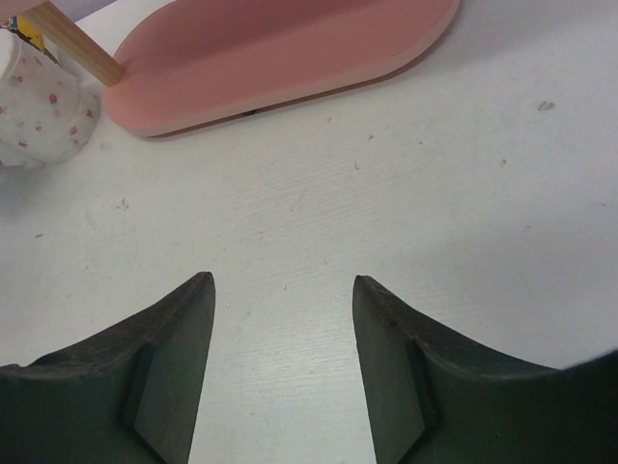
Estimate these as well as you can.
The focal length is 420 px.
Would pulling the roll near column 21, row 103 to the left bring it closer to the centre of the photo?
No

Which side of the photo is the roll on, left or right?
Left

